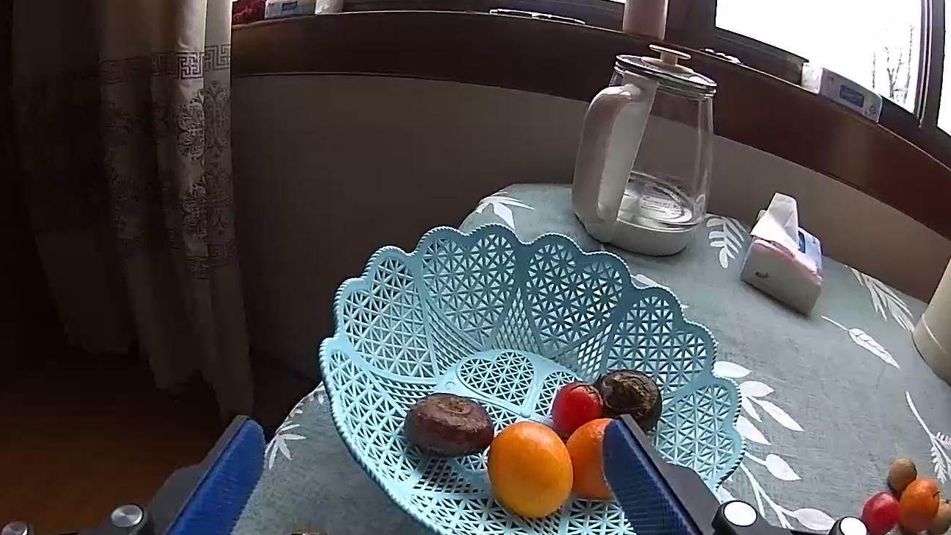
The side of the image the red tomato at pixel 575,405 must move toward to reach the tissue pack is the right.
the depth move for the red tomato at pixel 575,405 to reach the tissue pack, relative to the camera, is farther
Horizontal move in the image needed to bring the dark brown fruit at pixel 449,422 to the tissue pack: right.
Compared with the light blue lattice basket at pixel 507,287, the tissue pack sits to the right in the photo.
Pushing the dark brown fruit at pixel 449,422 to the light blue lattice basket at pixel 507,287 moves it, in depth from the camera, farther
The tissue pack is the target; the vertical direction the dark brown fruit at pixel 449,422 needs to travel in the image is up.
